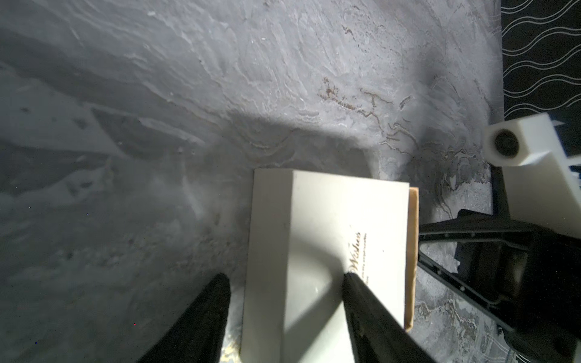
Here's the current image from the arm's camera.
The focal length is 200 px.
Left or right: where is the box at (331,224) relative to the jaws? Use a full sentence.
With the gripper as reference, the box at (331,224) sits to the right.
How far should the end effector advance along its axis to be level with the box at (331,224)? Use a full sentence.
The forward offset of the box at (331,224) from the gripper's fingertips along the tool axis is 0.8 centimetres.
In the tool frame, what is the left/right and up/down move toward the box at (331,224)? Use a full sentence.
The sideways and vertical offset from the gripper's axis to the box at (331,224) is 2.0 centimetres to the right and 2.8 centimetres up.
